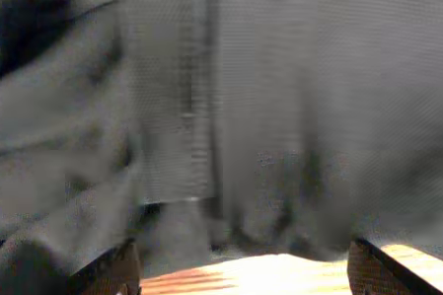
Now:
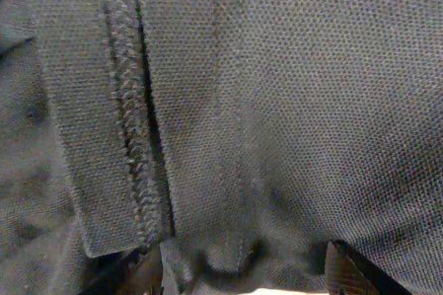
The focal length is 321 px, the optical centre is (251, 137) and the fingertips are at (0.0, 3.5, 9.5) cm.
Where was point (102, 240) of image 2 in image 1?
[157, 189]
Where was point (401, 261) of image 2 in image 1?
[424, 232]
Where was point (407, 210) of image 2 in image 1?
[436, 178]
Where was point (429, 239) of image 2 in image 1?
out of view
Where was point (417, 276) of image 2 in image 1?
[441, 245]
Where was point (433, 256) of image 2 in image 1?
out of view
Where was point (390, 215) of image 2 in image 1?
[417, 187]
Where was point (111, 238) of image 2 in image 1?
[166, 188]
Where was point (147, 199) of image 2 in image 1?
[200, 153]
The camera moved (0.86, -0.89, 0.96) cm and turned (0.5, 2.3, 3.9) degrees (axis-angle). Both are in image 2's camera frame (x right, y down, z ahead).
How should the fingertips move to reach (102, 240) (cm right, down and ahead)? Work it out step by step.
Match in image 1: (157, 189)
Lens distortion: small
Corrected for the turn = (157, 189) rotated by (-0.5, -2.3, -3.9) degrees = (147, 199)
Parallax in x = 147 - 102 = 45 px
Pixels from centre = 147 - 251 = -104 px
Depth = (focal length * move right - pixels from centre * move ahead) / parallax = (321 * 0.86 - (-104) * 0.96) / 45 = (276.06 - (-99.84)) / 45 = 375.9 / 45 = 8.4 cm
Right of the camera = (x - centre x) * depth / focal length = (102 - 251) * 8.4 / 321 = -3.9 cm
Down from the camera = (y - centre y) * depth / focal length = (240 - 137) * 8.4 / 321 = 2.7 cm
Offset = (right, down, depth) - fingertips = (-3.9, 2.7, 8.4) - (0.0, 3.5, 9.5) = (-3.9, -0.8, -1.1) cm
Between the fingers? maybe
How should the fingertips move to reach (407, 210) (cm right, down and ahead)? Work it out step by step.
Match in image 1: (436, 178)
Lens distortion: small
Corrected for the turn = (436, 178) rotated by (-0.5, -2.3, -3.9) degrees = (422, 168)
Parallax in y = 168 - 210 = -42 px
Pixels from centre = 168 - 137 = 31 px
Depth = (focal length * move down - pixels from centre * move ahead) / parallax = (321 * (-0.89) - 31 * 0.96) / (-42) = (-285.69 - 29.76) / (-42) = -315.45 / (-42) = 7.5 cm
Right of the camera = (x - centre x) * depth / focal length = (407 - 251) * 7.5 / 321 = 3.6 cm
Down from the camera = (y - centre y) * depth / focal length = (210 - 137) * 7.5 / 321 = 1.7 cm
Offset = (right, down, depth) - fingertips = (3.6, 1.7, 7.5) - (0.0, 3.5, 9.5) = (3.6, -1.8, -2.0) cm
Between the fingers? no
